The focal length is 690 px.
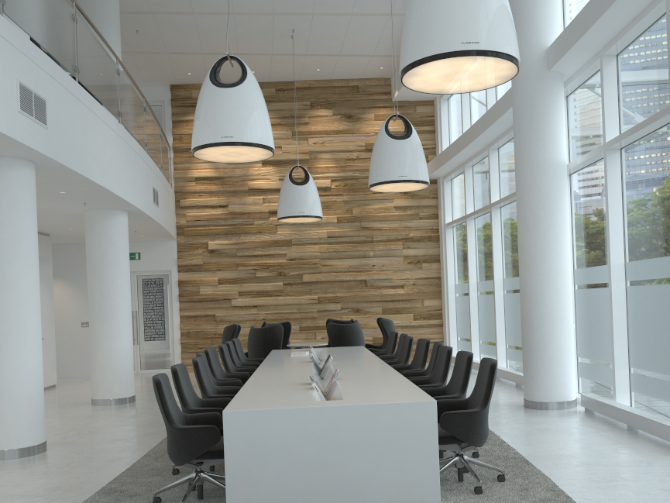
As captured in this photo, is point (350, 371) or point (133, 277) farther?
point (133, 277)

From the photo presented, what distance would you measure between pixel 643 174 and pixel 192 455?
5575mm

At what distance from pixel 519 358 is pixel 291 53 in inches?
307

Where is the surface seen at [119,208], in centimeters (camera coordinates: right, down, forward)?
(-339, -67, 1101)

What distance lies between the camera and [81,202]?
33.9 ft

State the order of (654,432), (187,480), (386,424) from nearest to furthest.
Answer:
(386,424)
(187,480)
(654,432)

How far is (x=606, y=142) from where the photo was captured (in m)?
8.01

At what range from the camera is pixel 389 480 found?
4.72 metres

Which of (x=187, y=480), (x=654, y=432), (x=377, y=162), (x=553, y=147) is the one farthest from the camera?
(x=377, y=162)

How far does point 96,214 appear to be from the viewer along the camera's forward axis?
10958 millimetres

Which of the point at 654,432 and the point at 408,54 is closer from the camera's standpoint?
the point at 408,54

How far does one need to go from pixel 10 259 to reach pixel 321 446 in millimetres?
4231

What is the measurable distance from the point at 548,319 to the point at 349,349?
10.4ft

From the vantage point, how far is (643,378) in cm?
747

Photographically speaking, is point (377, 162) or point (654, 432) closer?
point (654, 432)

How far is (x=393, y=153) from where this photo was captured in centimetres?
962

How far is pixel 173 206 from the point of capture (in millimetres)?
15970

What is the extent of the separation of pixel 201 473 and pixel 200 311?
11160mm

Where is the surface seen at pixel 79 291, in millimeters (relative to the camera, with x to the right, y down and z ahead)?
(-5929, 944, 16071)

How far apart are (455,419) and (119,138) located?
7.11 metres

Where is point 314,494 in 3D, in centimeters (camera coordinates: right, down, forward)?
(-15, 169, 469)

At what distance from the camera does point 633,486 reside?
195 inches

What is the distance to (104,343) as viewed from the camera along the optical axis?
10.8 meters
